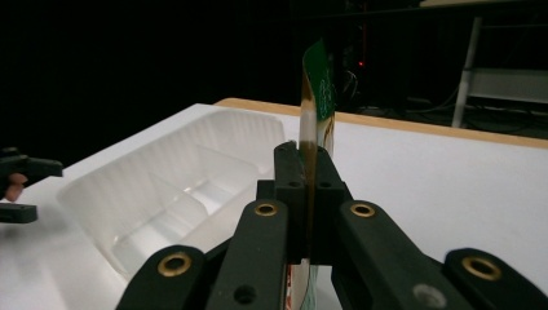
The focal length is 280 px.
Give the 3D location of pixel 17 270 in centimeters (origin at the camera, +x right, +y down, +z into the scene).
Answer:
(-30.1, 13.6, 32.9)

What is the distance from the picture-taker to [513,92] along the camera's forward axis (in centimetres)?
128.7

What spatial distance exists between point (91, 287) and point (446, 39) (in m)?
1.93

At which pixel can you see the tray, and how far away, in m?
(175, 187), 0.305 m

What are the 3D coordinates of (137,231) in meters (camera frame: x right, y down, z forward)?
(-0.170, 0.096, 0.349)

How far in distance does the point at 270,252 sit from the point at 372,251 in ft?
0.07

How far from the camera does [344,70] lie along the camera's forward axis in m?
1.90

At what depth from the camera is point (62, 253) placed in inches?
13.42

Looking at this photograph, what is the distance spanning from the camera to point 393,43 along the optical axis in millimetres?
1499

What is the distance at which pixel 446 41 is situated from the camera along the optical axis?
159.6cm

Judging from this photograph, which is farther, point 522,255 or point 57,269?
point 57,269

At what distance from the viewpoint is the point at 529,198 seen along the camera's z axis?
293 millimetres

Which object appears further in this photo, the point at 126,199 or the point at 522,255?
the point at 126,199

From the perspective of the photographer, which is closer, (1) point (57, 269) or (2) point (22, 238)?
(1) point (57, 269)

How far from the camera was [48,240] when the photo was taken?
365 millimetres

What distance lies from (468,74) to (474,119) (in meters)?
0.50

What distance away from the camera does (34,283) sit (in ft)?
1.01

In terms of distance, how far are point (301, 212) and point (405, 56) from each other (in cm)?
165.3

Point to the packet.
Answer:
[316,102]
